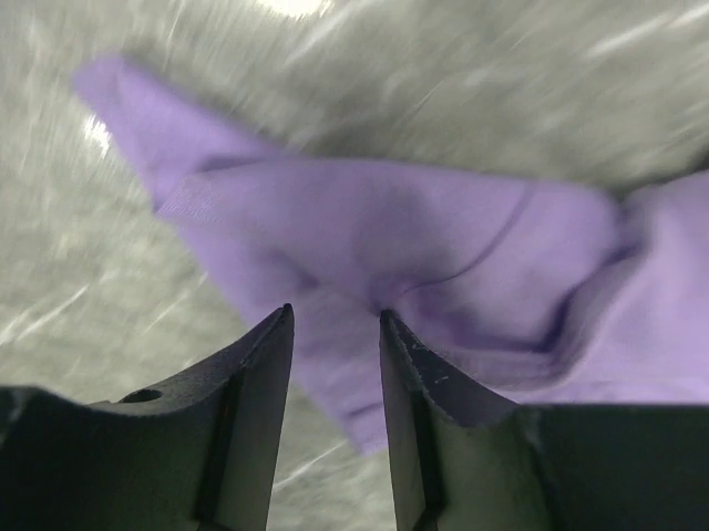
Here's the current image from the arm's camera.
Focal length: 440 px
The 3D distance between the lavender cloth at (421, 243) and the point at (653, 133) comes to ninety-six millimetres.
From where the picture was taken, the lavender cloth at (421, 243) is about one hundred fifty-one millimetres away.
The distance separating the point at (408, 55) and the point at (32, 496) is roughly one hundred forty-one millimetres.
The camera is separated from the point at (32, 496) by thirty-six millimetres.
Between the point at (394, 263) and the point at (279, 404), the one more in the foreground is the point at (279, 404).
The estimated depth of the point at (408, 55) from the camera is one hundred thirty-seven millimetres.
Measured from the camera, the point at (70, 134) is one hundred thirty-six millimetres away.
